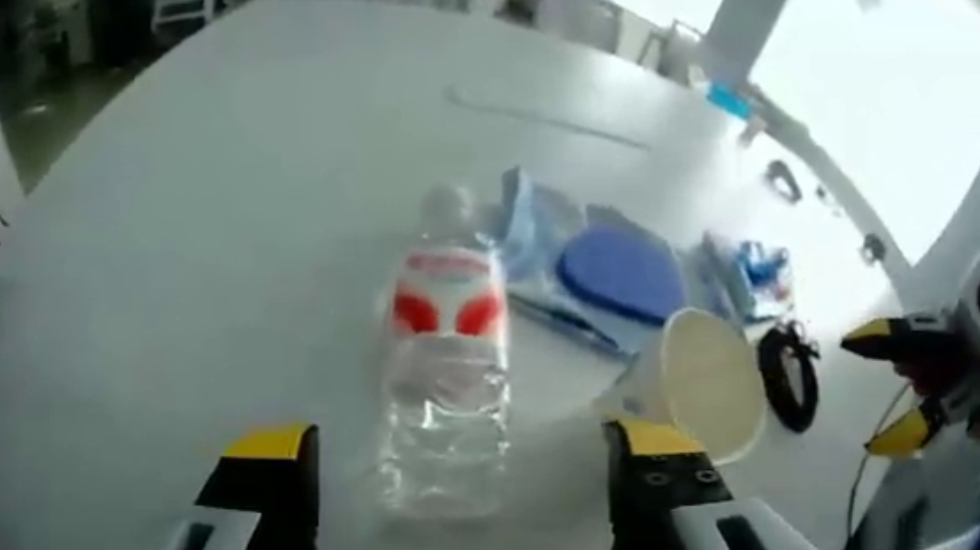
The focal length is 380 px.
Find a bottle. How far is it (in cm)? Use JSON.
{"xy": [430, 478], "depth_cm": 15.0}
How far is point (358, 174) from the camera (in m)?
0.27
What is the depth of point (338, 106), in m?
0.34
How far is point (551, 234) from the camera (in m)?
0.26
